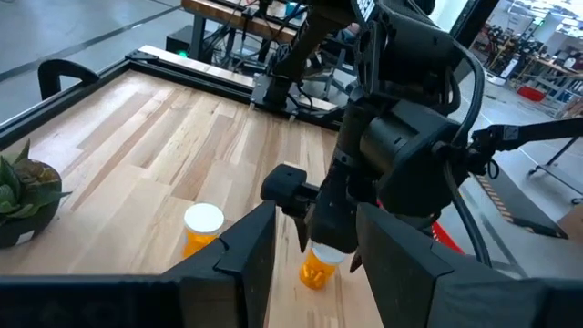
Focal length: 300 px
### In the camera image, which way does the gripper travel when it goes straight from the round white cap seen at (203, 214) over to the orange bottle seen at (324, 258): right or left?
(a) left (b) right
(b) right

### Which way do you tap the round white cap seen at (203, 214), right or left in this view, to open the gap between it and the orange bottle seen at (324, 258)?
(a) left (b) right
(a) left

